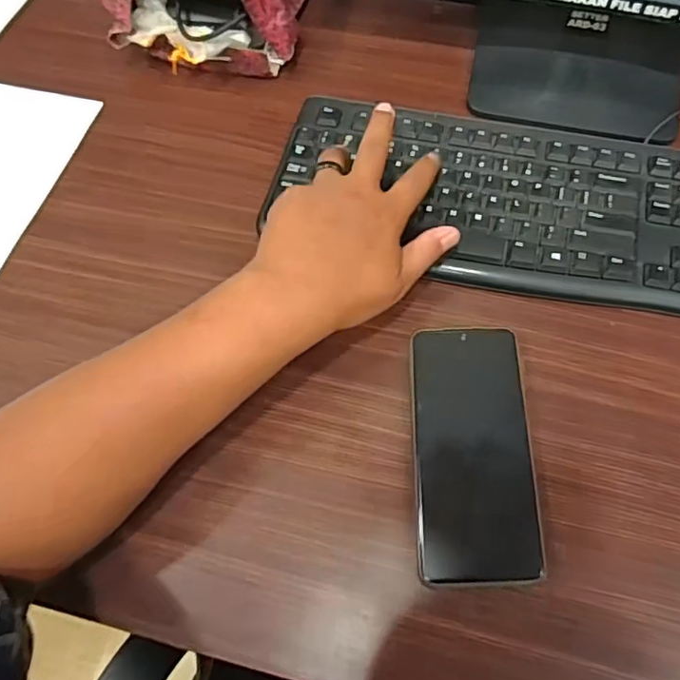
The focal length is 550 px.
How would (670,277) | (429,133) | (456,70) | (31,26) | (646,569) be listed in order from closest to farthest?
(646,569) < (670,277) < (429,133) < (456,70) < (31,26)

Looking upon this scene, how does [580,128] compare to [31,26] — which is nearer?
[580,128]

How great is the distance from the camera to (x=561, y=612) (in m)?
0.318

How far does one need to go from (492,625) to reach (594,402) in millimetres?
158

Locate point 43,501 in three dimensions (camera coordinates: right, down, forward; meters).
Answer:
(-0.145, 0.079, 0.299)

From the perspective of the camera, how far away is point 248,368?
31.6cm

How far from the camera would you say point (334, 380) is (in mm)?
396

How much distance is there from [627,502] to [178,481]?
0.293 metres

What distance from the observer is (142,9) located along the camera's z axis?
50.3cm

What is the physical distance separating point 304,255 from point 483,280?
0.147 metres

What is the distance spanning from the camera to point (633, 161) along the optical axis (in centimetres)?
41.0

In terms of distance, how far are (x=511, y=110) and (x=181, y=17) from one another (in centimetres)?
30.4

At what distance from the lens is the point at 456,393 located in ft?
1.201

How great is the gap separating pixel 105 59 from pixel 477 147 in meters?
0.372

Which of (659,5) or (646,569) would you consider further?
(659,5)

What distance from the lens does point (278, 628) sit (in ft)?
1.115

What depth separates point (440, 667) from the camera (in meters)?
0.319

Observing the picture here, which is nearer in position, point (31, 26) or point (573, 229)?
point (573, 229)

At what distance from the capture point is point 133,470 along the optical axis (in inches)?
12.02

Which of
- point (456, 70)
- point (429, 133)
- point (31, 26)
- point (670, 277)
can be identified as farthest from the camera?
point (31, 26)

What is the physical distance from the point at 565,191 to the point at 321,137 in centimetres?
20.5

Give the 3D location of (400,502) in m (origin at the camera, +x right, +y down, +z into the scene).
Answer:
(0.041, 0.104, 0.356)

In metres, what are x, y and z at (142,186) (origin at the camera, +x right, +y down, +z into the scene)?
(-0.167, -0.132, 0.489)
